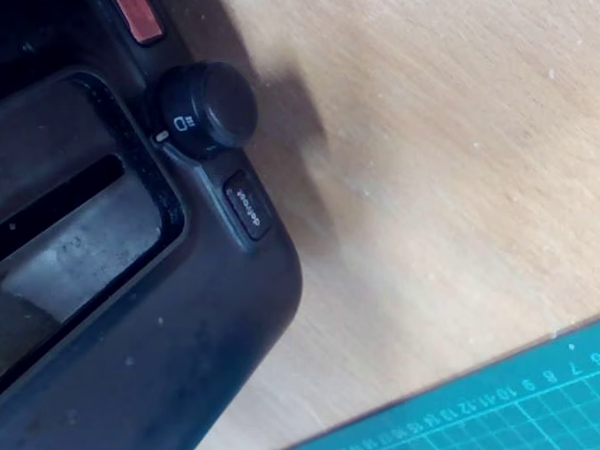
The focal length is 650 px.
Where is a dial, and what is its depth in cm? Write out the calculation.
Position in the image: (208, 110)
Opposite edges: (156, 125), (253, 93)
Apparent span = sqrt((253 - 156)^2 + (125 - 93)^2) = 102 px
Real span: about 4.1 cm
Depth = focal length * real span / apparent span = 650 * 4.1 / 102 = 26.1 cm
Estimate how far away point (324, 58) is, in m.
0.299
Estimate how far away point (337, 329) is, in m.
0.397
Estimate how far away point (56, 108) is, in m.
0.223
